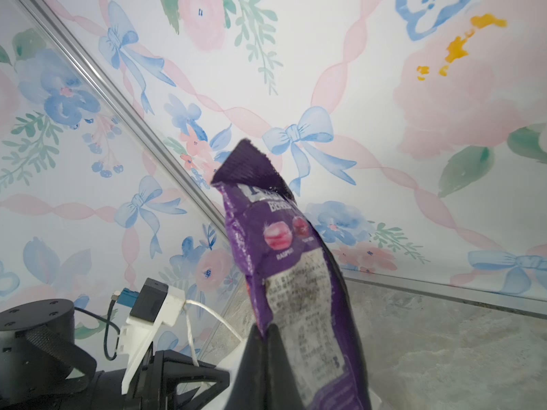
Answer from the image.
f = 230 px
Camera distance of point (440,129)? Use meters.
0.303 meters

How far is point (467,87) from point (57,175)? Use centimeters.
71.0 centimeters

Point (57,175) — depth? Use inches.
18.7 inches

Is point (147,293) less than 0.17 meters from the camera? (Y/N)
N

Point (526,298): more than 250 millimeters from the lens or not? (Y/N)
Y

